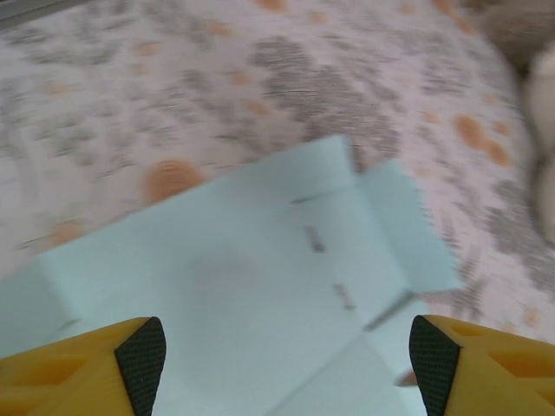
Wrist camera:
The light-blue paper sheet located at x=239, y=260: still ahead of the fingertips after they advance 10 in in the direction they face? no
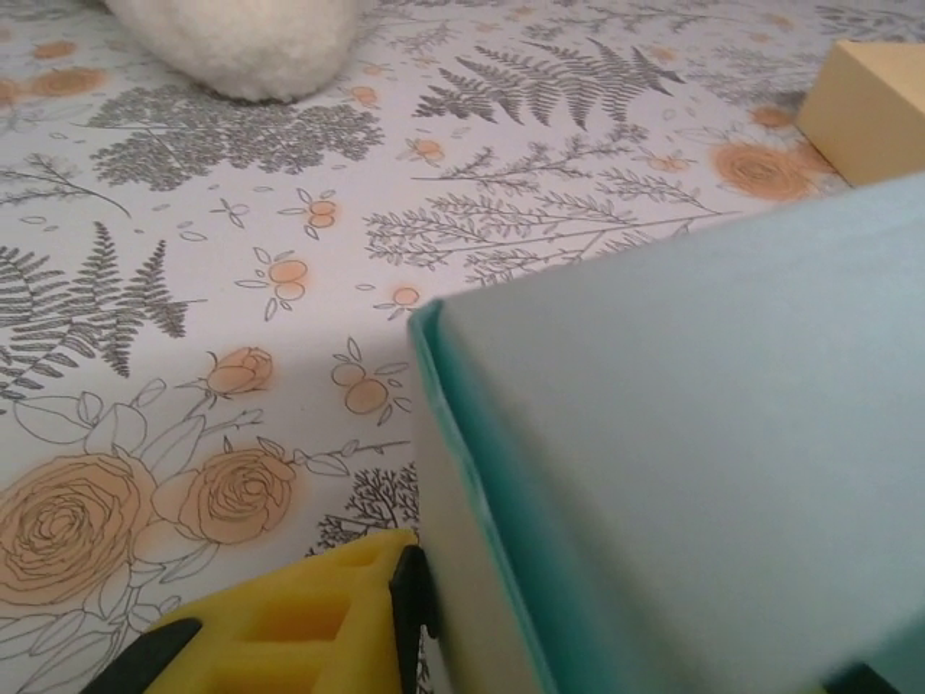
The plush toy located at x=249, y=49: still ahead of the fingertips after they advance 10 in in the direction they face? no
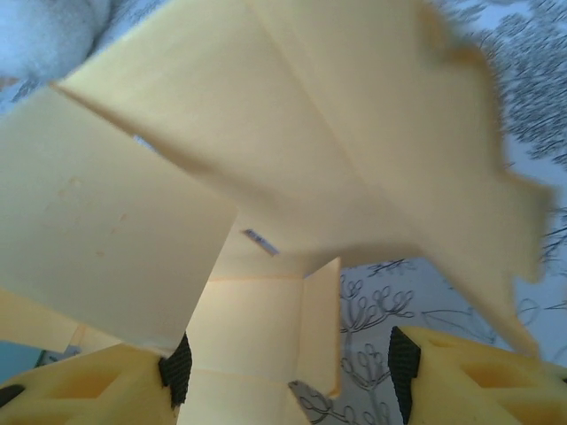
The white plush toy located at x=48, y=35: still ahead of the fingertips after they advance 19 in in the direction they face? no
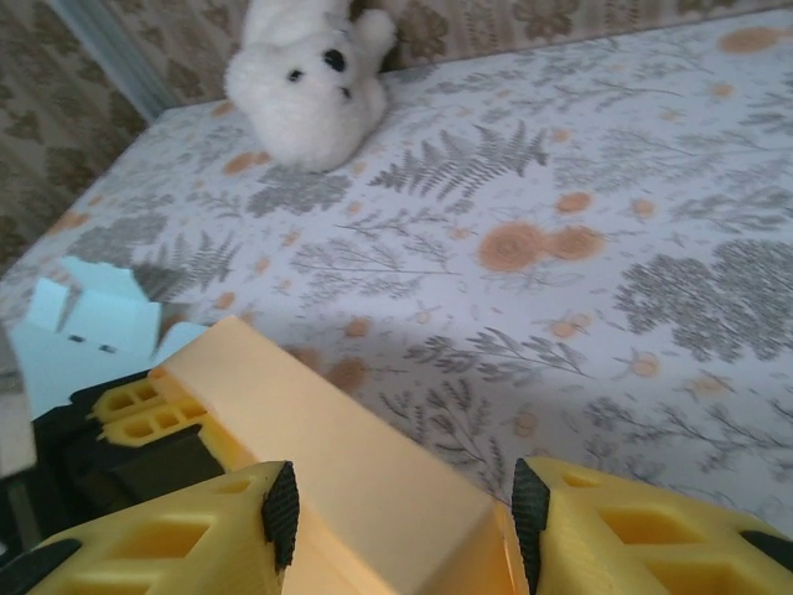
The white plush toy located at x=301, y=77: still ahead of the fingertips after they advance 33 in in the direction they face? no
